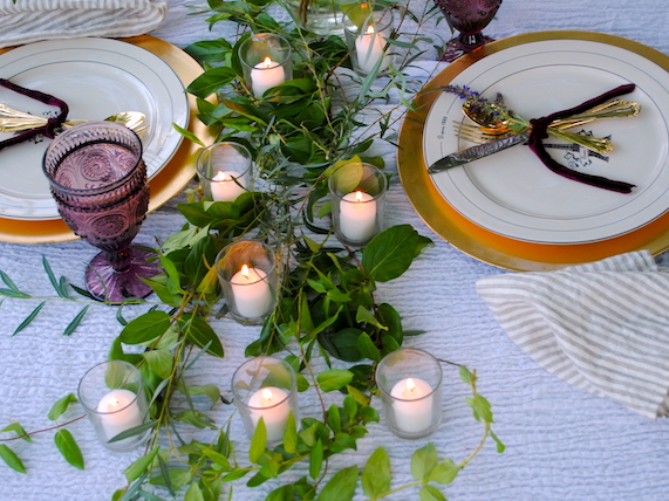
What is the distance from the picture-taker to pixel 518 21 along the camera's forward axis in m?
1.03

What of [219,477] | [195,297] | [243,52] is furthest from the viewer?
[243,52]

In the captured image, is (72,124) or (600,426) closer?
(600,426)

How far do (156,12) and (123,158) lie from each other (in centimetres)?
31

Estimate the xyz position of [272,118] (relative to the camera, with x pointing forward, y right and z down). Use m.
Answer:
(0.85, -0.06, -0.14)

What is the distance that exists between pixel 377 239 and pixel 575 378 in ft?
0.71

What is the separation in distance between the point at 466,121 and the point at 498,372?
0.96ft

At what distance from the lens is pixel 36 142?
0.92 m

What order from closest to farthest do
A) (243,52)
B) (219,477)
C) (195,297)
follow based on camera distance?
1. (219,477)
2. (195,297)
3. (243,52)

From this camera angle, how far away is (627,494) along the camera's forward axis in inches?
25.8

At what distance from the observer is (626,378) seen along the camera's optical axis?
70 centimetres

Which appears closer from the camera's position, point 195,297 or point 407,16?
point 195,297

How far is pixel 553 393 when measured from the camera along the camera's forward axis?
72 cm

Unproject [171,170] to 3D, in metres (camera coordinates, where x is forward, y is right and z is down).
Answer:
(0.89, -0.18, -0.09)

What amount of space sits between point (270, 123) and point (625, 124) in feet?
1.24

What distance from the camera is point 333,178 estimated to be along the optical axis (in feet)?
2.61

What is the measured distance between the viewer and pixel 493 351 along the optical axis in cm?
75

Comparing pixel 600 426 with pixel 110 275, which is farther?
pixel 110 275

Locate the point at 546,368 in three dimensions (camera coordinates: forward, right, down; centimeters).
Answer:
(73, 19, 10)

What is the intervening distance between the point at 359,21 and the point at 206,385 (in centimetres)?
45

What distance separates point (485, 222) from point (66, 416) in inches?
16.7

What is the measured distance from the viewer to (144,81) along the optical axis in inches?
38.1

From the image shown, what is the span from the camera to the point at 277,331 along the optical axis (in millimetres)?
749
